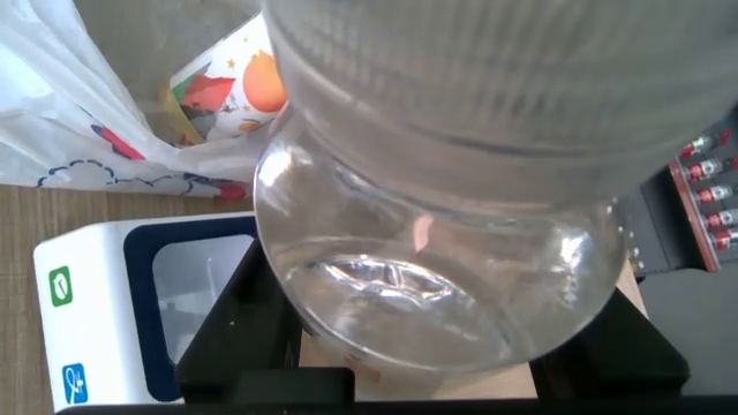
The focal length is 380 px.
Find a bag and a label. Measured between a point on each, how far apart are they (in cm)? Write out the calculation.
Bag: at (81, 143), depth ≈ 17.6 cm
Label: at (60, 278), depth ≈ 16.7 cm
Gap across the image ≈ 6.2 cm
Depth gap = 17.6 − 16.7 = 0.9 cm
Straight-line distance = √(gap across the image² + depth gap²) = √(6.2² + 0.9²) = 6.3 cm
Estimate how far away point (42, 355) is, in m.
0.173
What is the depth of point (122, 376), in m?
0.153
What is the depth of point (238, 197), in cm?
29.2
